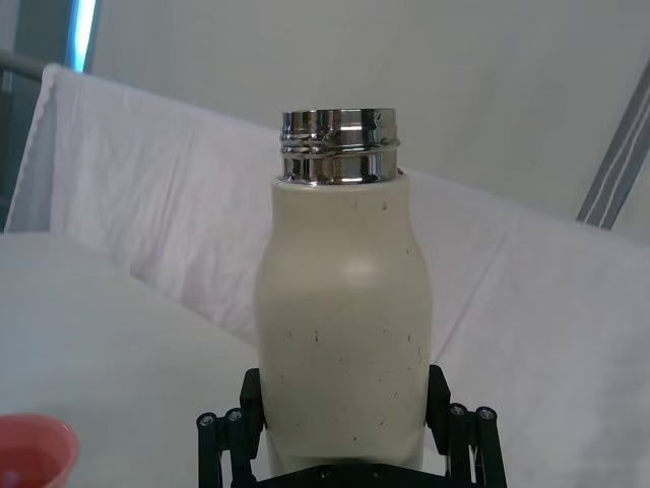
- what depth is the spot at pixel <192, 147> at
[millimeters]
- 699 millimeters, roughly.
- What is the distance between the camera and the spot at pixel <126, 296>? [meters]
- Its depth is about 0.617 meters.
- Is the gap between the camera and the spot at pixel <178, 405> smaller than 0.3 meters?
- no
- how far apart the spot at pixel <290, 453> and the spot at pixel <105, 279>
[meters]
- About 0.616 meters apart.
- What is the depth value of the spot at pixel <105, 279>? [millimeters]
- The spot at pixel <105, 279> sits about 648 millimeters away.
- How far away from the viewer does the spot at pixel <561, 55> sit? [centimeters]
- Close to 66.2 centimeters.
